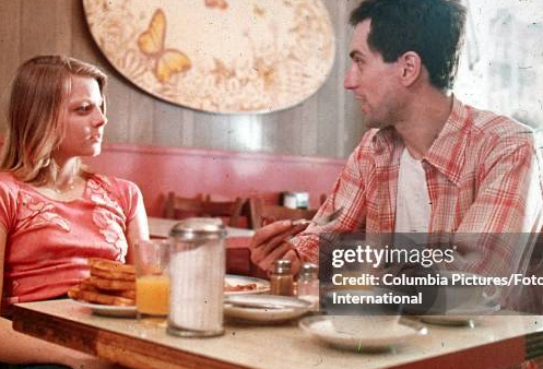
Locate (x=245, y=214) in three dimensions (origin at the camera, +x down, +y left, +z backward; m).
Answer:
(0.15, 0.13, -3.43)

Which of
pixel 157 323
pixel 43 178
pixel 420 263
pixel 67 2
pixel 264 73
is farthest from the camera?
pixel 264 73

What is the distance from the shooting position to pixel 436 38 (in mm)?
1579

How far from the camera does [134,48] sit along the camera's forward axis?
3.34 metres

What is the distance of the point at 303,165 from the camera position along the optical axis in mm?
4219

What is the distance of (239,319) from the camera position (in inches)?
39.6

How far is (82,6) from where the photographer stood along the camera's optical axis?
3209 mm

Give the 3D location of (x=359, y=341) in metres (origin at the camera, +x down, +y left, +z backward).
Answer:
(0.19, -0.10, -0.80)

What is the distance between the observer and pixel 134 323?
96 centimetres

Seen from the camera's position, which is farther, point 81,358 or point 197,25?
point 197,25

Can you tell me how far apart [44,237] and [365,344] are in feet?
2.62

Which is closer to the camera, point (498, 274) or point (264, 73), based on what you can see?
point (498, 274)

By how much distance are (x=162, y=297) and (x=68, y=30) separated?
98.6 inches

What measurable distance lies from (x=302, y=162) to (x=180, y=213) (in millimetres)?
1025

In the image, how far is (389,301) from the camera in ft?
2.98

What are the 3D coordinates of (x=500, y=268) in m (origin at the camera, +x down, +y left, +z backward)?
(0.15, -0.42, -1.25)

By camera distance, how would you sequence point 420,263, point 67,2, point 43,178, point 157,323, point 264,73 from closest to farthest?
point 157,323 → point 420,263 → point 43,178 → point 67,2 → point 264,73

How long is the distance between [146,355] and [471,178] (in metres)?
0.83

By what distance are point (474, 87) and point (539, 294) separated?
122 inches

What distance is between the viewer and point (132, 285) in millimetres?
1051

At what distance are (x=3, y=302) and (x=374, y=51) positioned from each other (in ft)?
3.16

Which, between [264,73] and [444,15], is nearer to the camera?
[444,15]

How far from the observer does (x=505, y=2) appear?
307cm
